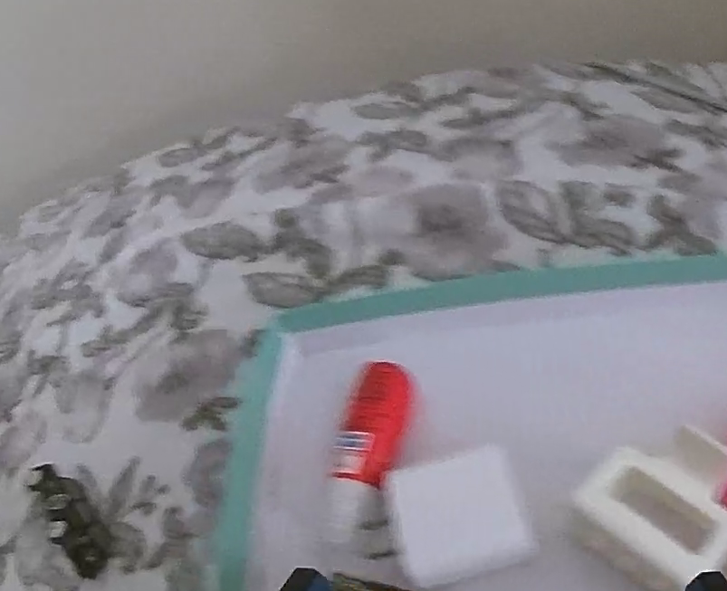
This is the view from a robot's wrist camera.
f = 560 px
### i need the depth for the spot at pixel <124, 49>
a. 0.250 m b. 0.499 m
b

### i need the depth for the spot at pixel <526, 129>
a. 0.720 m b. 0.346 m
b

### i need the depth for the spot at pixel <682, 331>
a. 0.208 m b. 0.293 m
a

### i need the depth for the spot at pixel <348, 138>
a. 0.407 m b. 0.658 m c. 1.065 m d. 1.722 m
a

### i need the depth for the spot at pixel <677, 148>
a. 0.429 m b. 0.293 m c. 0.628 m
b

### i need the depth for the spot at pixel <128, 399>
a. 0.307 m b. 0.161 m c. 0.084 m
a

